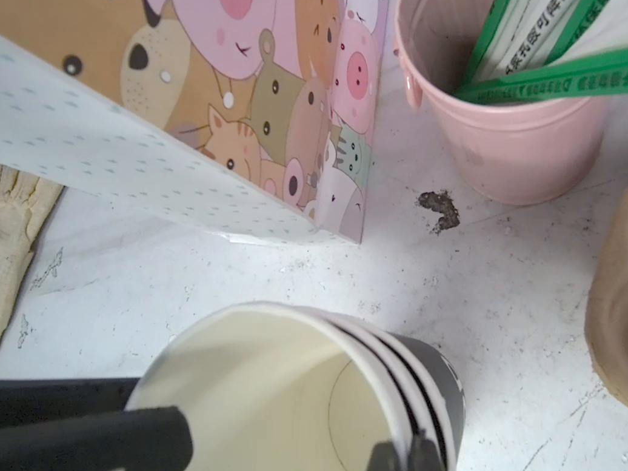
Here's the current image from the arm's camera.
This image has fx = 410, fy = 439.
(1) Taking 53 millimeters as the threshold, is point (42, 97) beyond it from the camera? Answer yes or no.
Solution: yes
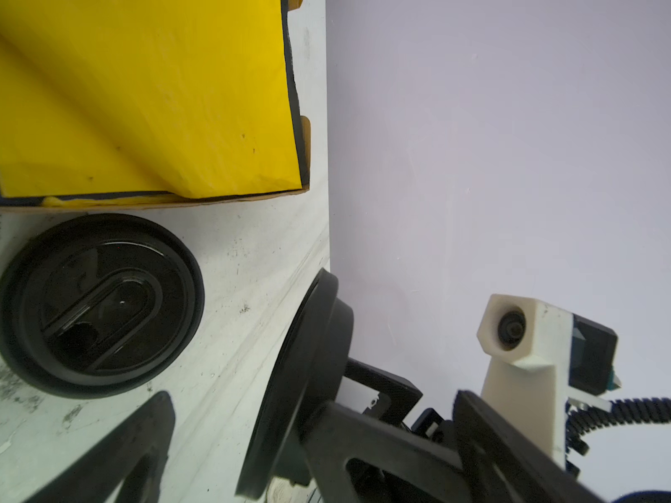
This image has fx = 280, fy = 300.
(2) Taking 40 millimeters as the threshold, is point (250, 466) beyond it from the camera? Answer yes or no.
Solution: yes
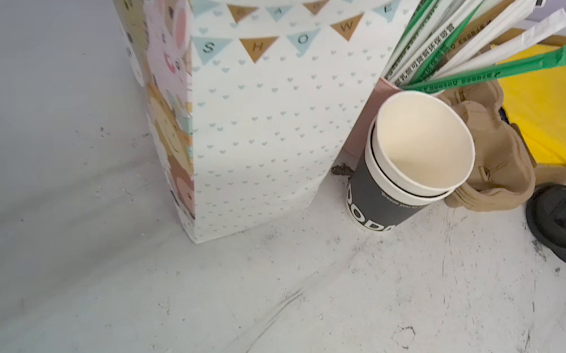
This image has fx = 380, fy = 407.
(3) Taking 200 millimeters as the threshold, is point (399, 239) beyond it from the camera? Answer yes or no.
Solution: yes
